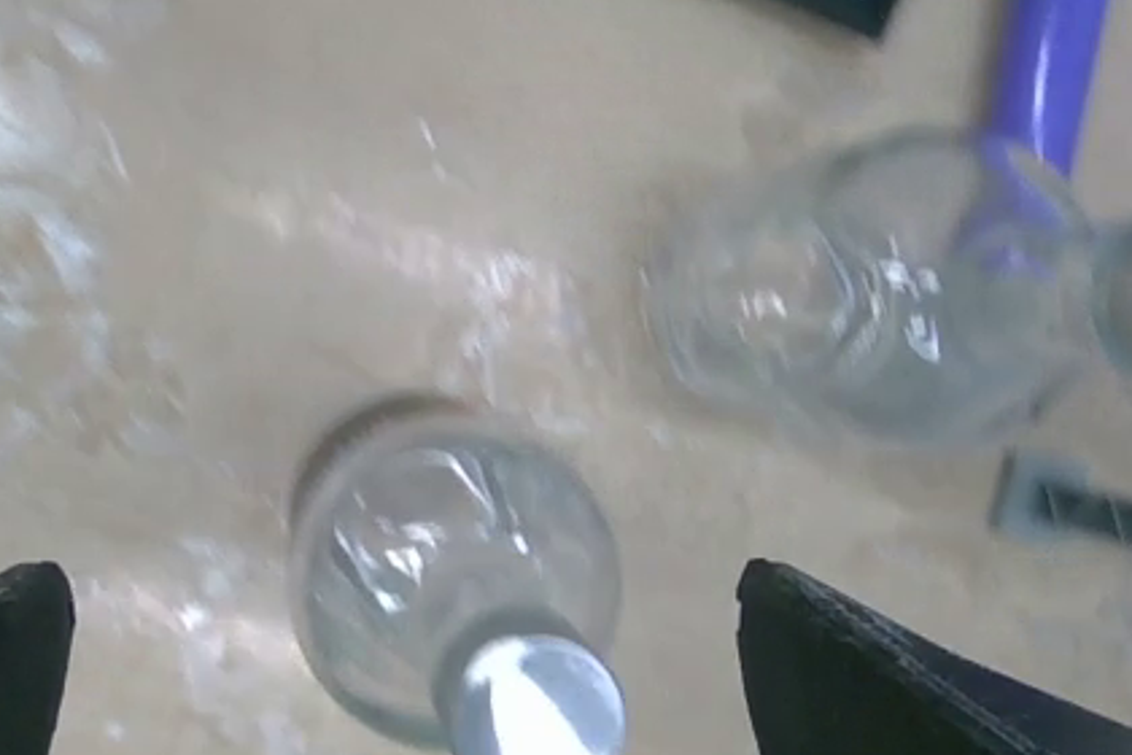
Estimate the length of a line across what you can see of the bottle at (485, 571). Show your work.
True span ≈ 8.7 cm
Endpoints: (389, 738), (553, 456)
Apparent span = √((553 − 389)² + (738 − 456)²) = 326 px
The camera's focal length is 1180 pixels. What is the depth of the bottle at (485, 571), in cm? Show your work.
Depth = focal length × true span ÷ apparent span = 1180 × 8.7 ÷ 326 = 31.5 cm
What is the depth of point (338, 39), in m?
0.429
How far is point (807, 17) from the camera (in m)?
0.445
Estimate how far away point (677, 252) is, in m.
0.422
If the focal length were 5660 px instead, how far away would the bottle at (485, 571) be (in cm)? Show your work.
Depth = focal length × true span ÷ apparent span = 5660 × 8.7 ÷ 326 = 151.0 cm
